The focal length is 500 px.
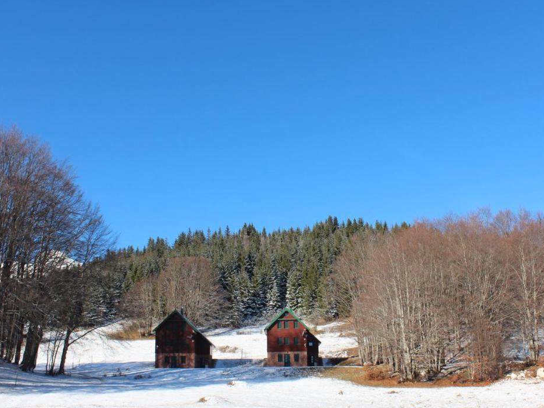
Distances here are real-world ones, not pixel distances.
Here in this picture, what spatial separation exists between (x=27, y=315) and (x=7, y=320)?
1159 mm

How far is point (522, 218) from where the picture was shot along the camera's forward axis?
5691 cm

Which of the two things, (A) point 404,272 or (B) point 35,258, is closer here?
(B) point 35,258

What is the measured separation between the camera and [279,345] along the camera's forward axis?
6442 centimetres

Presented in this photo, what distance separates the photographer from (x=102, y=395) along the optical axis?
101 ft

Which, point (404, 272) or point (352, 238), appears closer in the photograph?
point (404, 272)

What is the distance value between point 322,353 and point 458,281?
91.1ft

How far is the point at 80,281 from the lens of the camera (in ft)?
126

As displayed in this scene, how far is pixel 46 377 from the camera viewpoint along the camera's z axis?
3869 cm

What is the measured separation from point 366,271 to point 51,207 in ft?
103

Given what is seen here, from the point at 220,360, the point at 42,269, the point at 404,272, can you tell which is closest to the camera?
the point at 42,269

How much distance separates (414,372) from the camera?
43.2 meters

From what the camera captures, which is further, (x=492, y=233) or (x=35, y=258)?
(x=492, y=233)

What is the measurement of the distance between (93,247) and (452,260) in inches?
1321

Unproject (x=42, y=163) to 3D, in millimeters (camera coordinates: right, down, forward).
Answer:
(-16184, -2860, 36239)

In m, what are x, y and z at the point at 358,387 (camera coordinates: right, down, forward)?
(6.86, 14.55, 38.67)

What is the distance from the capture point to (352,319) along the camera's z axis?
60678 millimetres

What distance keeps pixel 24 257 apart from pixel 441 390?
31223mm

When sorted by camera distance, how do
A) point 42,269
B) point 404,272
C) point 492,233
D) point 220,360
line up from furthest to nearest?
point 220,360 > point 492,233 > point 404,272 > point 42,269

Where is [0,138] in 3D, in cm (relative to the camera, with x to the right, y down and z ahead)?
(-1756, -422, 3347)

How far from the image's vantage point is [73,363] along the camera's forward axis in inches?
2671

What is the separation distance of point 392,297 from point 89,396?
91.2 feet

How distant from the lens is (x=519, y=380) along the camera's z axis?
121ft
